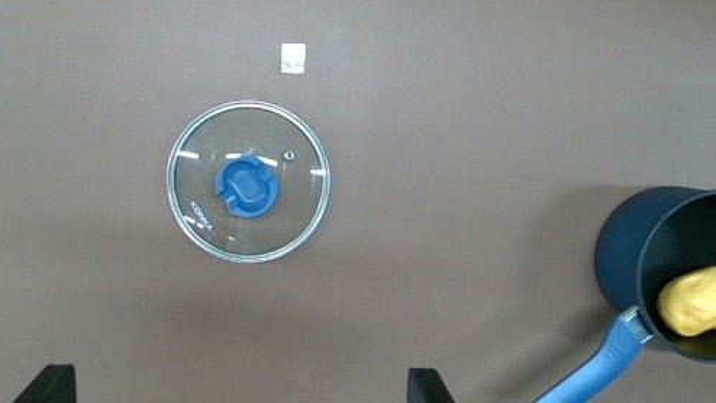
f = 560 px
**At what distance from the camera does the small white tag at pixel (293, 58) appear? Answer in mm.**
About 589 millimetres from the camera.

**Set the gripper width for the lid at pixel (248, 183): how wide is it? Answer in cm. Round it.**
Probably around 17 centimetres.

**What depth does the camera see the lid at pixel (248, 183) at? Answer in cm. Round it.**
Close to 55 centimetres.

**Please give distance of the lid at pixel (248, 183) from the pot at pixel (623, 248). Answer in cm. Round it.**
38 centimetres or so.

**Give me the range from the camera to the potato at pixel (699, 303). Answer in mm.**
Looks like 560 millimetres.

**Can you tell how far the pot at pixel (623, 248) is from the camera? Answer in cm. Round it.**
That's 56 centimetres.

